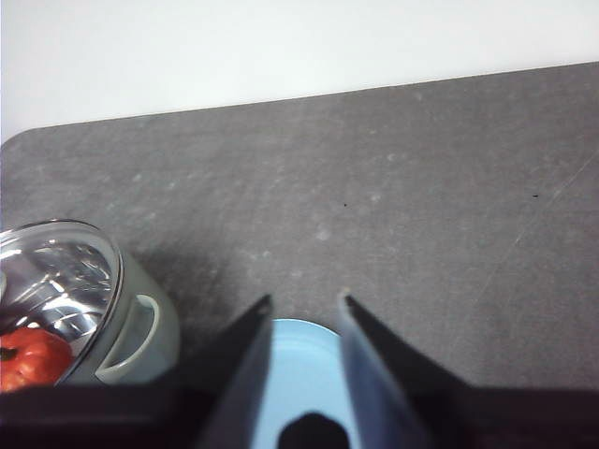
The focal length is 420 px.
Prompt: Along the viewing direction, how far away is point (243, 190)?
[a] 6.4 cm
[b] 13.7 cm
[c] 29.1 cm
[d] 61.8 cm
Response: d

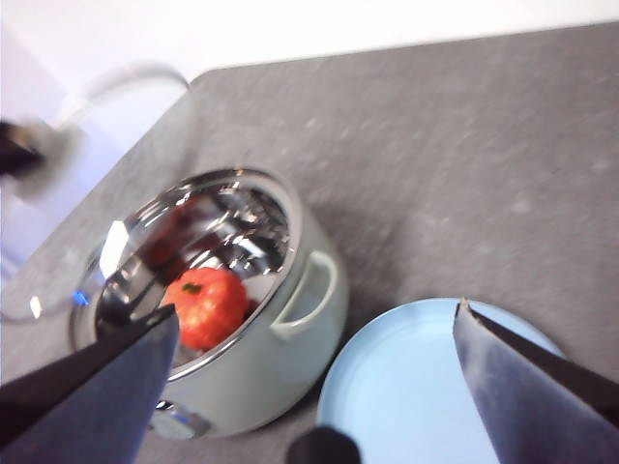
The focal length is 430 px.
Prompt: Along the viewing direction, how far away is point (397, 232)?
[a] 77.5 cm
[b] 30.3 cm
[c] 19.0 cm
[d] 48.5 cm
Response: d

